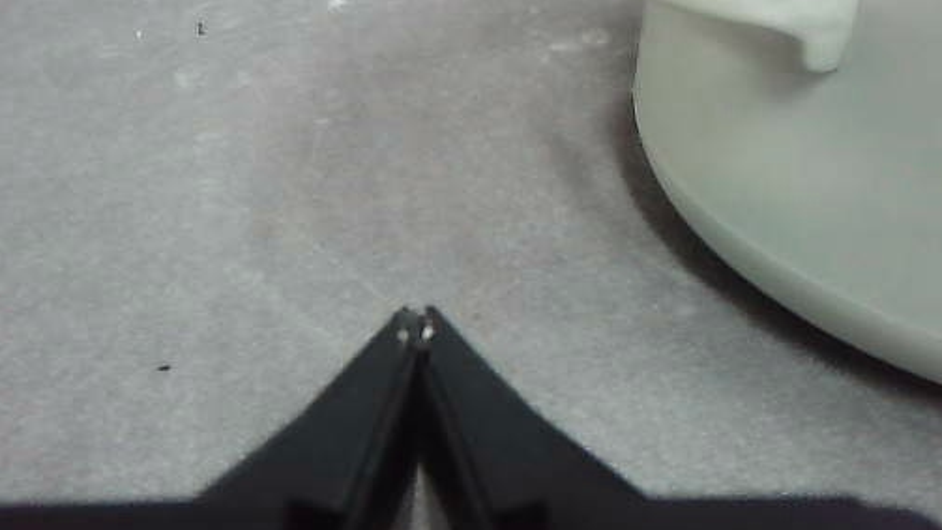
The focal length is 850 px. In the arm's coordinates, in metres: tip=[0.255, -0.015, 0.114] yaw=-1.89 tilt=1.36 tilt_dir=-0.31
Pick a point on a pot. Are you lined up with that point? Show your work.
Pot: at (817, 92)
Spot straight below the gripper: below the image
Offset right in the image ≈ 0.097 m
Offset up in the image ≈ 0.087 m
Image right, in the arm's axes = (cos(yaw), sin(yaw)) = (cos(-1.89), sin(-1.89)) = (-0.314, -0.949)
Image up, in the arm's axes = (-sin(yaw), cos(yaw)) = (0.949, -0.314)
Move = offset right × image right + offset up × image up = 0.097 × (-0.314, -0.949) + 0.087 × (0.949, -0.314) = (0.052, -0.119) m
Goal = tip + move = (0.255, -0.015) + (0.052, -0.119) = (0.307, -0.134) m
Distance to move = √(0.052² + (-0.119)²) = 0.130 m
Lined up (within 0.02 m)? 0.130 ≥ 0.02, so no
